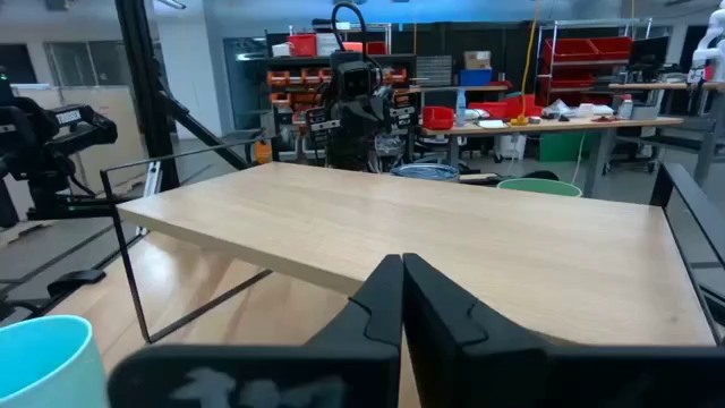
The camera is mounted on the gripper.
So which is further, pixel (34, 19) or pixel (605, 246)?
pixel (34, 19)
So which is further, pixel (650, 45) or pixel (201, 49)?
pixel (201, 49)
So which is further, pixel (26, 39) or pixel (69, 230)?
pixel (26, 39)
